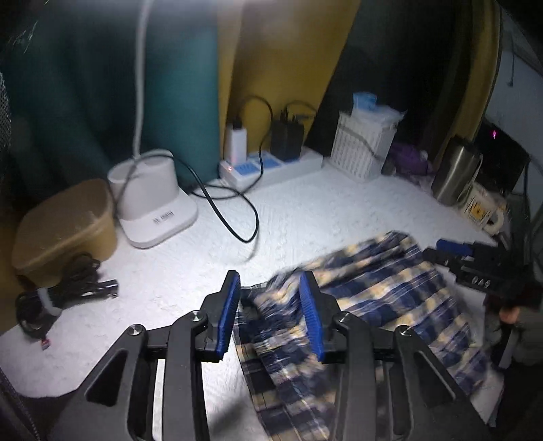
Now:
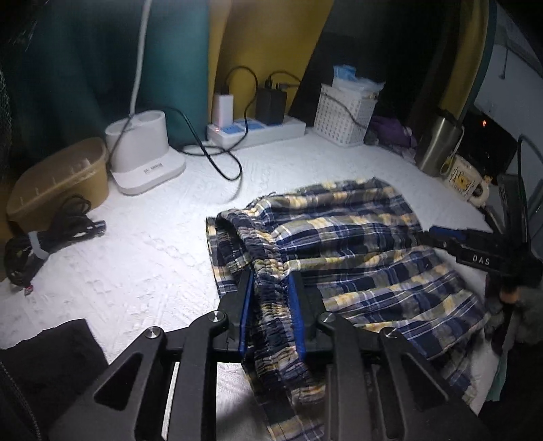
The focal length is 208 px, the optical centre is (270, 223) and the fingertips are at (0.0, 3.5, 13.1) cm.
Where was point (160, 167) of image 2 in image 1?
[171, 216]
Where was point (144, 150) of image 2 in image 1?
[152, 196]
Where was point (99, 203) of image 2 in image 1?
[108, 255]
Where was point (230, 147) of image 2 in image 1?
[245, 189]
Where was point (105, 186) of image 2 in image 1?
[113, 235]
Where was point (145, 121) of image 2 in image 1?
[151, 166]
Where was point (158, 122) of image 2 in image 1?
[165, 168]
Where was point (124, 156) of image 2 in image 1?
[131, 203]
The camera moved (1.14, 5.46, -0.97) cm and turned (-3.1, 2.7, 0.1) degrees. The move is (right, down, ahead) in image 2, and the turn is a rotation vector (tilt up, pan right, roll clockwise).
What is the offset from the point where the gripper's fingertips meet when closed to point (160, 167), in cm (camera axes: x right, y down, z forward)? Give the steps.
Match in image 1: (171, 216)
Lens distortion: too large to triangulate
Estimated depth ≈ 24.6 cm
Right of the camera ≈ -14.8 cm
Down from the camera ≈ -7.7 cm
Offset = (right, down, depth) - fingertips = (-14.8, -7.7, 24.6) - (0.0, 3.5, 13.1) = (-14.8, -11.2, 11.5) cm
Would closing now pinch that exact spot? no
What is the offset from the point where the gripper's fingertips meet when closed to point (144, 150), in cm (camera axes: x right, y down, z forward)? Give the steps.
Match in image 1: (152, 196)
Lens distortion: too large to triangulate
Estimated depth ≈ 23.0 cm
Right of the camera ≈ -17.0 cm
Down from the camera ≈ -10.0 cm
Offset = (right, down, depth) - fingertips = (-17.0, -10.0, 23.0) - (0.0, 3.5, 13.1) = (-17.0, -13.5, 9.9) cm
Would closing now pinch that exact spot? no
